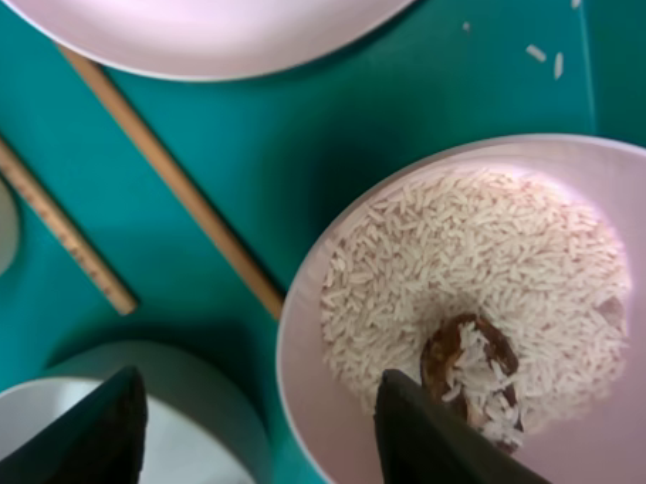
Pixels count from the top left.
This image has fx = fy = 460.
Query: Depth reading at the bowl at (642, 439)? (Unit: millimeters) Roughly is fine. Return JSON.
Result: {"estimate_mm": 136}
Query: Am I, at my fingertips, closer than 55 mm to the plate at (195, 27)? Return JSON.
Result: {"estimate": false}
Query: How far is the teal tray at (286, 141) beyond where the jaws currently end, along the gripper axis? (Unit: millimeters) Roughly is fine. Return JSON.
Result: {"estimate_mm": 85}
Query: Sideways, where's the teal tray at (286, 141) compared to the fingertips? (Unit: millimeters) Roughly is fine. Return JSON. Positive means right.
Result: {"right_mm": 9}
